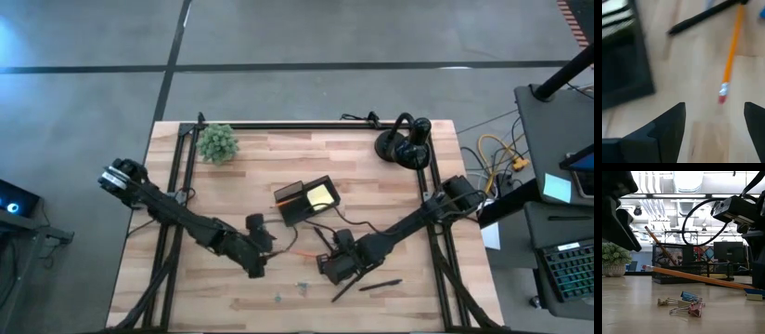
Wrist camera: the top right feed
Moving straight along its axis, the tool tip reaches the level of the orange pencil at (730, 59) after 0.104m.
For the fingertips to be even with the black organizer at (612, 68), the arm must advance 0.105m.
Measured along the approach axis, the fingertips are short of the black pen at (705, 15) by 0.156m.
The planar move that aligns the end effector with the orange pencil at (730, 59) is 0.028m right and 0.017m up.
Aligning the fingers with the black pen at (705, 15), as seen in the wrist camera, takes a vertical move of 0.076m up.
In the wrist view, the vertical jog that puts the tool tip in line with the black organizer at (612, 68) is 0.004m up.
